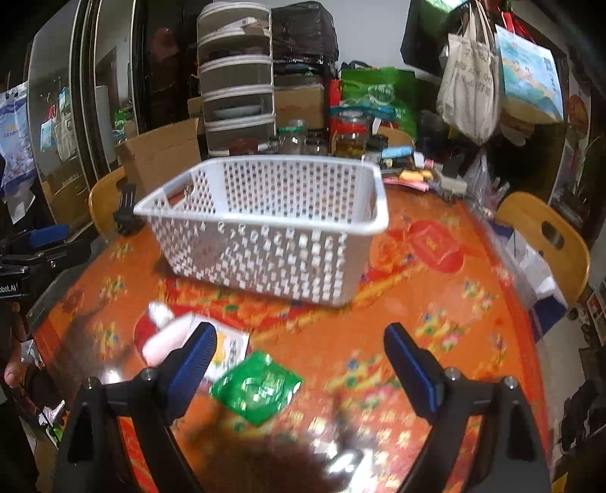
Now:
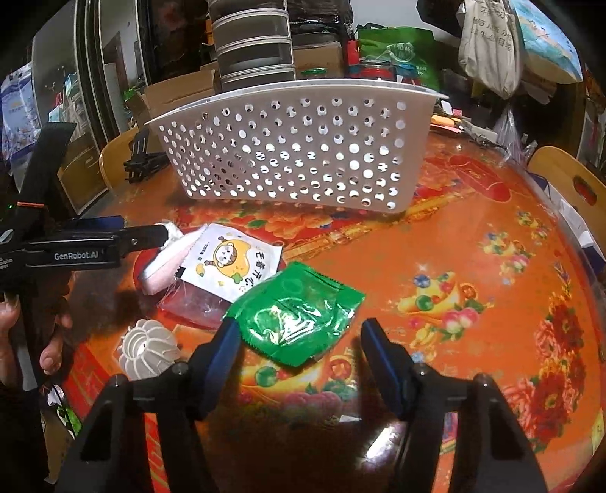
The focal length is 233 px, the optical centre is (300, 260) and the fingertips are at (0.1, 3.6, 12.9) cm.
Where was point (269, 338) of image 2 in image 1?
[239, 406]
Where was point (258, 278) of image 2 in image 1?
[232, 362]
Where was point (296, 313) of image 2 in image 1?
[257, 391]
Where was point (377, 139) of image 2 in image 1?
[322, 261]
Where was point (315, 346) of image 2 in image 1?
[269, 413]
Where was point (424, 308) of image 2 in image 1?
[350, 387]
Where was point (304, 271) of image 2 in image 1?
[263, 359]
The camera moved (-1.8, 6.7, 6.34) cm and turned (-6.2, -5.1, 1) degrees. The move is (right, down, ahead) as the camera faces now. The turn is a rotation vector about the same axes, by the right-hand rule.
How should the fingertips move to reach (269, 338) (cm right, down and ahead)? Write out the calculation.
In image 1: (239, 406)
Lens distortion: too large to triangulate
Depth ≈ 12.8 cm
Right of the camera ≈ -1.8 cm
Down from the camera ≈ 4.5 cm
From the fingertips = (right, down, depth) − fingertips = (-1.8, 4.5, 12.8) − (0.1, 3.6, 12.9) = (-1.9, 0.9, -0.1) cm
Would closing now pinch that exact spot? yes
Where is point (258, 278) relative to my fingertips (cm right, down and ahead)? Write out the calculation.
In image 1: (232, 362)
Lens distortion: too large to triangulate
Depth ≈ 16.2 cm
Right of the camera = (x − centre x) × depth / focal length = (258 − 300) × 16.2 / 233 = -2.9 cm
Down from the camera = (y − centre y) × depth / focal length = (278 − 260) × 16.2 / 233 = 1.3 cm
From the fingertips = (right, down, depth) − fingertips = (-2.9, 1.3, 16.2) − (0.1, 3.6, 12.9) = (-3.0, -2.3, 3.3) cm
Would closing now pinch that exact spot? no
